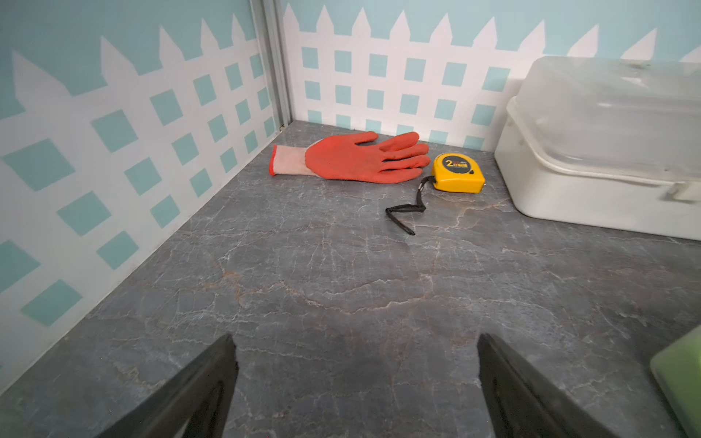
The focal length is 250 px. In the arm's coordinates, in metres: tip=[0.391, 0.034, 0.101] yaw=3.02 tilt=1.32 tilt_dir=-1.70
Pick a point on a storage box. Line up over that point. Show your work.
Storage box: pixel (597, 154)
Where the gripper would land: (352, 413)
Error right in the image ≈ 0.226 m
Error up in the image ≈ 0.163 m
Image right, in the arm's axes = (cos(yaw), sin(yaw)) = (cos(3.02), sin(3.02)) = (-0.993, 0.121)
Image up, in the arm's axes = (-sin(yaw), cos(yaw)) = (-0.121, -0.993)
Move = error right × image right + error up × image up = 0.226 × (-0.993, 0.121) + 0.163 × (-0.121, -0.993) = (-0.244, -0.135) m
New position = tip + move = (0.391, 0.034) + (-0.244, -0.135) = (0.147, -0.101) m
Length of the move = √((-0.244)² + (-0.135)²) = 0.279 m
Lined up before moving (within 0.02 m)? 0.279 ≥ 0.02, so no
